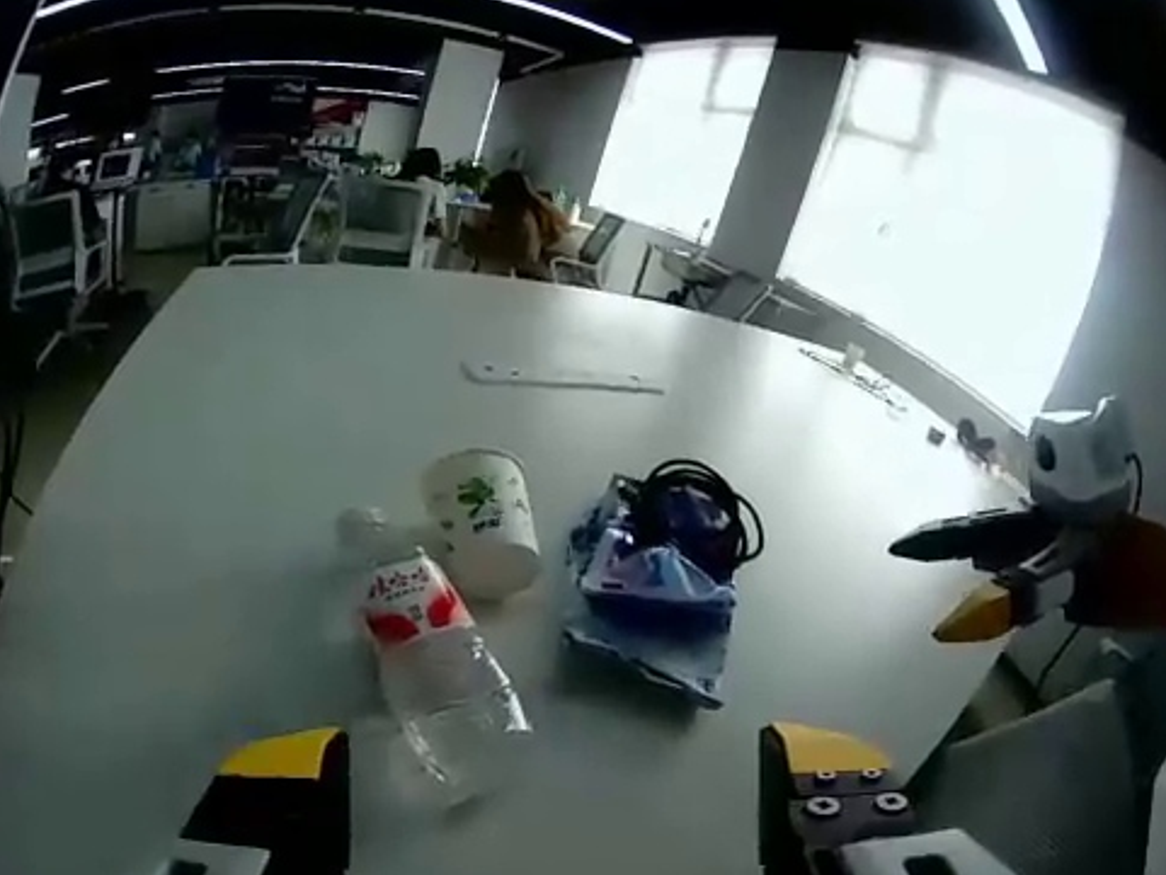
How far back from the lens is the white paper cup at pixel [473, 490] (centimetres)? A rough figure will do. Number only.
31
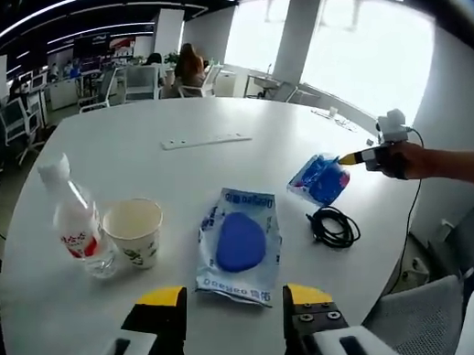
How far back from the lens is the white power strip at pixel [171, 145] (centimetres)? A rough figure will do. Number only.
49
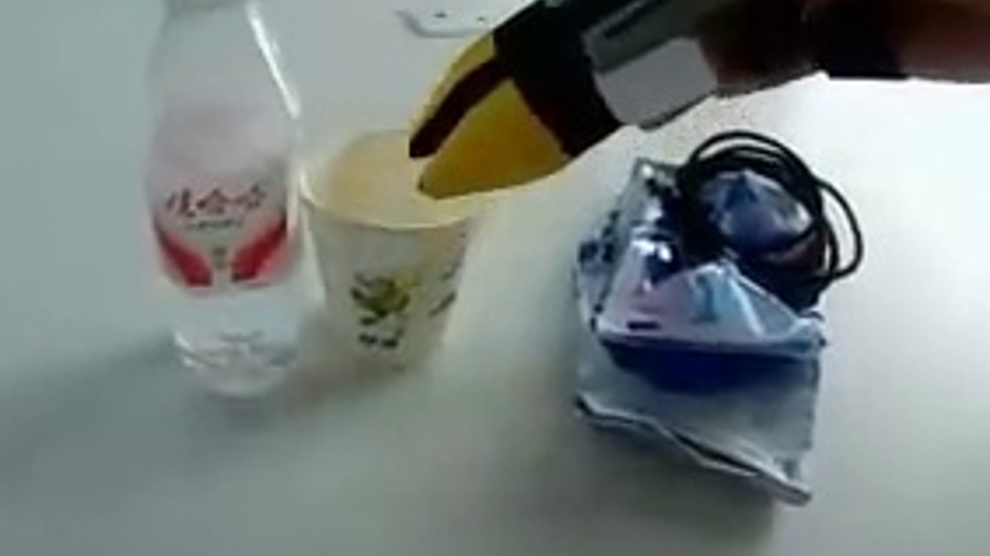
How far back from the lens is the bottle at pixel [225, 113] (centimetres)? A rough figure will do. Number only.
20
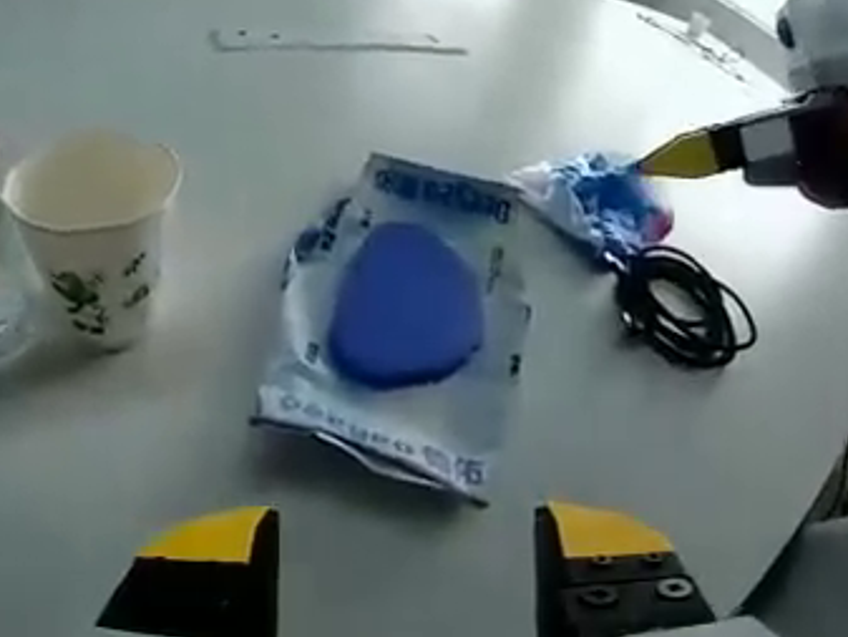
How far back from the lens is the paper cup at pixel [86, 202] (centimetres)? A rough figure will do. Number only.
20
